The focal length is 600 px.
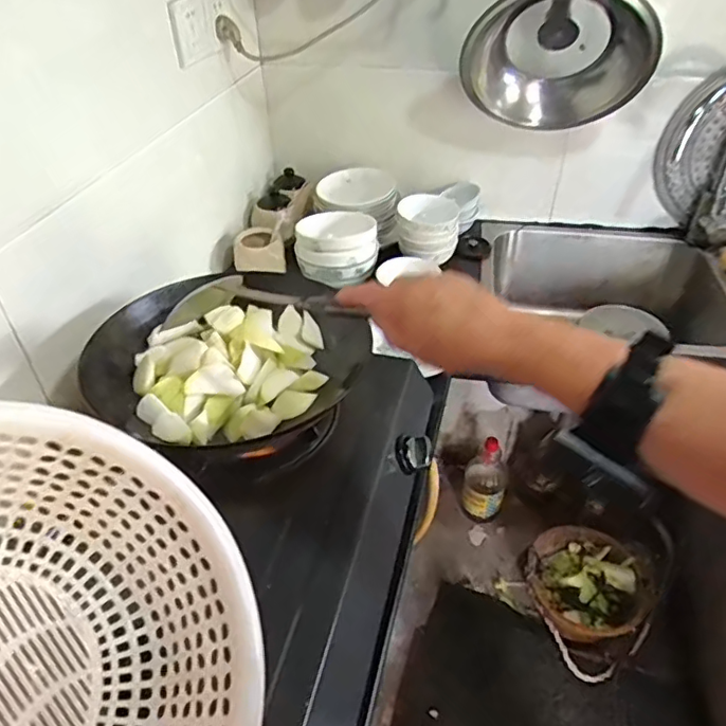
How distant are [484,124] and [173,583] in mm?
995

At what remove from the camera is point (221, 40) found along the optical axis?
3.318 ft

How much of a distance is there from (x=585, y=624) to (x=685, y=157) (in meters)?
1.04

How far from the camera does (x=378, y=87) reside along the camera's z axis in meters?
1.17

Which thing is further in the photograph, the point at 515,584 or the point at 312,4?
the point at 515,584

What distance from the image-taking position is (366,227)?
1.08 meters

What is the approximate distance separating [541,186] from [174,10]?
2.490 feet

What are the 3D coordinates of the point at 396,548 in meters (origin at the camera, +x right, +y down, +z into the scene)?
(0.037, 0.205, 0.669)

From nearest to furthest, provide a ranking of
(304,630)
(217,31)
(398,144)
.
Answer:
(304,630), (217,31), (398,144)

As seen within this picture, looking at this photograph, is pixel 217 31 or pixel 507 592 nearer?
pixel 217 31

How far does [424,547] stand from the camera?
172.3 centimetres

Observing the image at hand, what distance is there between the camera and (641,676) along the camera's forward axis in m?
1.39

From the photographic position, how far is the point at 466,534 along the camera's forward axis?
5.582 feet

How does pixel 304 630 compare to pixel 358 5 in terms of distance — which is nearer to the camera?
pixel 304 630

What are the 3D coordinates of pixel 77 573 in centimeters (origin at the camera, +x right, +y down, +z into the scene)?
(-17.5, 12.9, 37.1)

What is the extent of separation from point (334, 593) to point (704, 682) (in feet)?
3.95

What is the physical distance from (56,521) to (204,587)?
4.13 inches

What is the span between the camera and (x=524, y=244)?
1345 mm

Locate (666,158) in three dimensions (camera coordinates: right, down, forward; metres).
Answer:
(0.587, -0.397, 1.165)

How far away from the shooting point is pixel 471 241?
1235mm

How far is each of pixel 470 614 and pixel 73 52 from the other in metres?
1.43

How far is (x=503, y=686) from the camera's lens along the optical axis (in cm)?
134.3

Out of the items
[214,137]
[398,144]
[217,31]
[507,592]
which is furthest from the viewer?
[507,592]
